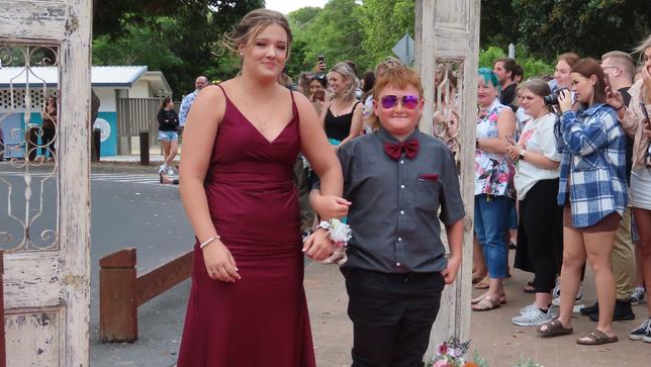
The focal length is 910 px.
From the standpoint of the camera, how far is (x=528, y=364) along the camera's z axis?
5.16 m

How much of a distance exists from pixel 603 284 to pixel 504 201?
141 centimetres

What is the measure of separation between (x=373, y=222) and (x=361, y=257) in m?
0.16

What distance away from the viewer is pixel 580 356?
6.10m

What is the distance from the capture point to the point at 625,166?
20.3 ft

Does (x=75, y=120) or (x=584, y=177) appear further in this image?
(x=584, y=177)

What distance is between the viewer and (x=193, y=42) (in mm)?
30346

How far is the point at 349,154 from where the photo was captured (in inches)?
161

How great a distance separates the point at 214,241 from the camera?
11.8 ft

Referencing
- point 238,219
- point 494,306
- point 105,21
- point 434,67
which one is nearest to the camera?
point 238,219

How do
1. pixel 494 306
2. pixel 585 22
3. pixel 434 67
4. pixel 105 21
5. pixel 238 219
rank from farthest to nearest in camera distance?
pixel 105 21
pixel 585 22
pixel 494 306
pixel 434 67
pixel 238 219

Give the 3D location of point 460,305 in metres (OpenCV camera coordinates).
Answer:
(0.78, 0.70, 5.24)

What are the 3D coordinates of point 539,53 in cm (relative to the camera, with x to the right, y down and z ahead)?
(488, -297, 2074)

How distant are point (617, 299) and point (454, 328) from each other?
99.6 inches

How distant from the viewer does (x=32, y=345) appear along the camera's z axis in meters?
3.94

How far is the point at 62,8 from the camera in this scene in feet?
12.6

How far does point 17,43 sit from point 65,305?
1.14 metres

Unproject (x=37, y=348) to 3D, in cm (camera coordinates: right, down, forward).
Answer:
(-125, 72, 396)

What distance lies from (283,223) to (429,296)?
79 cm

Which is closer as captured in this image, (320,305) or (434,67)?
(434,67)

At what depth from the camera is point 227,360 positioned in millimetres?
3785

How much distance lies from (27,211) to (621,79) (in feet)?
15.9

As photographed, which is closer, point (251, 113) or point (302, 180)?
point (251, 113)
